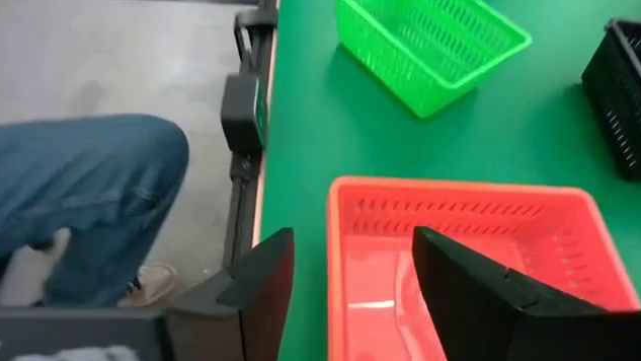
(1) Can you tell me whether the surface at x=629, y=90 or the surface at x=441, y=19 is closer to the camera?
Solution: The surface at x=629, y=90
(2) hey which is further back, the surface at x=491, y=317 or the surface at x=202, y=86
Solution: The surface at x=202, y=86
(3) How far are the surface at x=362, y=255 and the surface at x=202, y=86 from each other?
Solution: Roughly 130.5 cm
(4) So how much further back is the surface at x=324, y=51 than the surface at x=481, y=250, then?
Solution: Roughly 10.9 cm
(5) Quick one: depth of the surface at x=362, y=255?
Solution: Roughly 22.6 cm
